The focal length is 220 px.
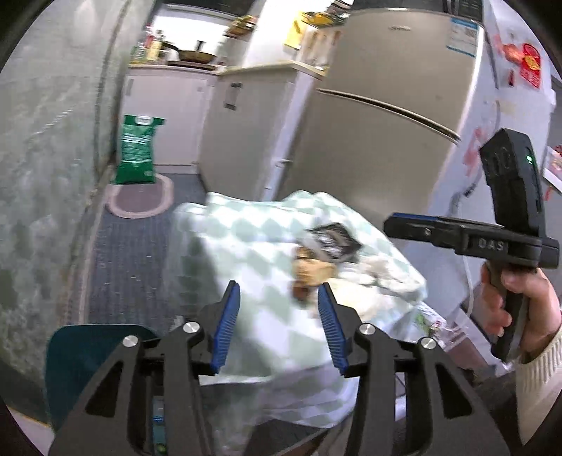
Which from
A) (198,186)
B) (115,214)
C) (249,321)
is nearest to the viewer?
(249,321)

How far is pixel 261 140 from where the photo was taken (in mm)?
650

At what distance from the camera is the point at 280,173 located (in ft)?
2.223

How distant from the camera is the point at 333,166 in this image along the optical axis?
50.2 cm

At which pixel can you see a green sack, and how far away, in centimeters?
[137,151], 99.9 centimeters

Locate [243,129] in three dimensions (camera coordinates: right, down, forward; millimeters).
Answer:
(-138, -398, 759)

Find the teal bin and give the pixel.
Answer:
[81, 358]

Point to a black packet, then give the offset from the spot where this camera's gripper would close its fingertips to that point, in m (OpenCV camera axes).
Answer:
(330,240), offset (0.061, -0.025, 0.116)

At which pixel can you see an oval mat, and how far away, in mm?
(141, 200), 962 mm

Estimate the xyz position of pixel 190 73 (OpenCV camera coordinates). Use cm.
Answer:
(-53.1, -96.0, 95.4)

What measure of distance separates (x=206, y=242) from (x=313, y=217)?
0.161 m

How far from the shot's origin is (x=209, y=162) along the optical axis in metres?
1.148

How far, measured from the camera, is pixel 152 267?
67.9 cm

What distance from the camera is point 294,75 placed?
49.6cm

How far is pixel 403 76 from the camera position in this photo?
0.295 m

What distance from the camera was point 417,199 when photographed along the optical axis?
33.3 cm

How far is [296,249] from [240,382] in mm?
156

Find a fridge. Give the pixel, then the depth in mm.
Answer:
[386, 105], 343 mm

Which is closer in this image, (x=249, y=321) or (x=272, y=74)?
(x=249, y=321)

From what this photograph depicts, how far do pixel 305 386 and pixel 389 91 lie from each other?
1.644 ft

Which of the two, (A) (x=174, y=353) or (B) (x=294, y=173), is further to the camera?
(B) (x=294, y=173)

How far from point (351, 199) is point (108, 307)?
75.6cm
